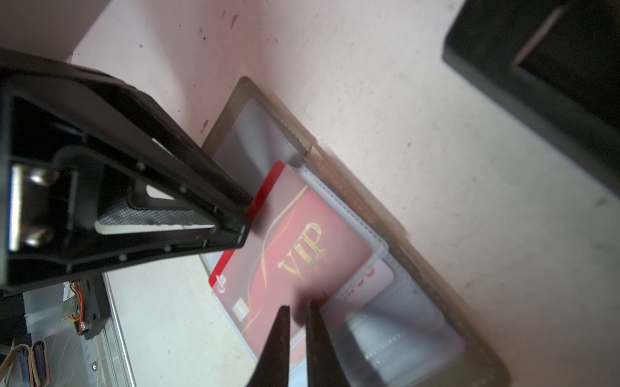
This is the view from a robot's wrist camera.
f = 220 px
the point at (202, 280) depth from viewpoint (centimetres):
15.2
distance camera to the point at (47, 337) (centimetres):
41.6
lens-to-point at (432, 59) distance (centimetres):
7.5
depth to the point at (284, 74) (centimetres):
11.0
the point at (457, 349) camera distance (centimetres):
7.0
the point at (325, 295) camera range (centimetres):
9.1
depth reading for the point at (136, 260) (centimetres):
8.8
